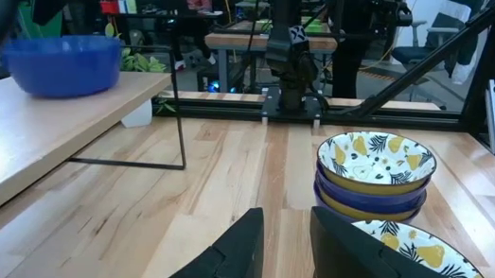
the blue bowl at pixel <62, 67> up/down from approach axis (gripper frame) (cm; count up as positive): +4.8
end effector tip to the top bowl at pixel <376, 163> distance (cm): 29.9
the blue bowl at pixel <62, 67> offset left or right (cm; count right as positive): -20.0
gripper advance to level with the patterned mini bowl at pixel <317, 194> (cm): 21.8
left or right the patterned mini bowl at pixel <317, 194>: right
